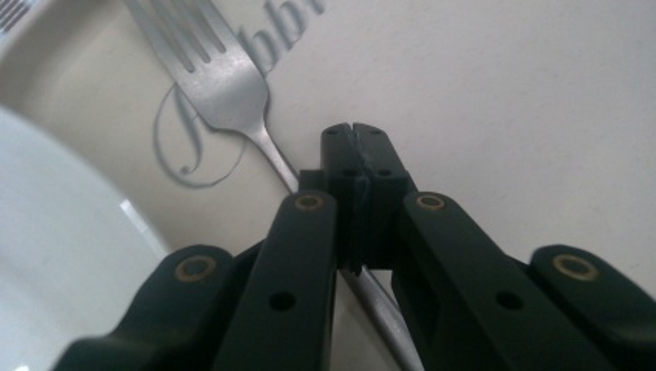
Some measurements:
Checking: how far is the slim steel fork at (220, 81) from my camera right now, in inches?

4.3 inches, roughly.

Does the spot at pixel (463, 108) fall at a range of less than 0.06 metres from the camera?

No

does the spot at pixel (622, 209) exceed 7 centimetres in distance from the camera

Yes

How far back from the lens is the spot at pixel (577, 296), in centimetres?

I'd estimate 5.7 centimetres.

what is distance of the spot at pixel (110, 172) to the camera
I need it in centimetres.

10.5 centimetres.

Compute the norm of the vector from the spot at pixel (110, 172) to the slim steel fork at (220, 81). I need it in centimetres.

Best guess: 4.5 centimetres.

